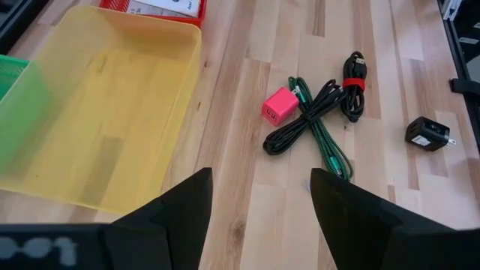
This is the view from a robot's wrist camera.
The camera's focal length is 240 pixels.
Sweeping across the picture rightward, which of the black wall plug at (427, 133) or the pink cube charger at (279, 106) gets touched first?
the pink cube charger
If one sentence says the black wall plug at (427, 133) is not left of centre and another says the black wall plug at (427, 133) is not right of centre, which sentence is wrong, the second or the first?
the second
